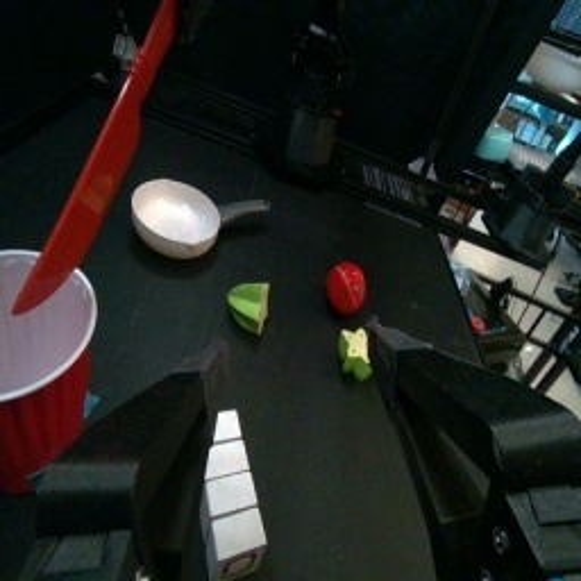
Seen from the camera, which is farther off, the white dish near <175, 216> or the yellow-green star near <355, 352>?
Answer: the white dish
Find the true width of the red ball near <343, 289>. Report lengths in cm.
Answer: 5.0 centimetres
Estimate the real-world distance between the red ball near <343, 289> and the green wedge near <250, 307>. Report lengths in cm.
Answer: 13.6 centimetres
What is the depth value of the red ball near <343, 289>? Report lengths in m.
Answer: 0.491 metres
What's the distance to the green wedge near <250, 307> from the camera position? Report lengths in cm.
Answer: 43.0 centimetres
